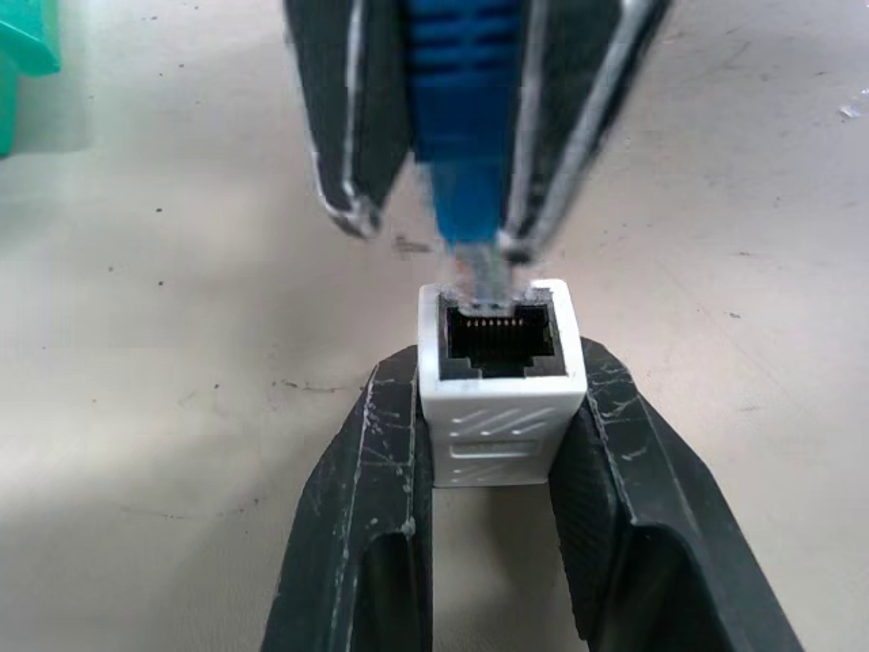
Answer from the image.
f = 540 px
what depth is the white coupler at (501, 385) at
approx. 70 millimeters

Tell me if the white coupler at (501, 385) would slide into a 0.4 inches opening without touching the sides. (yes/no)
no

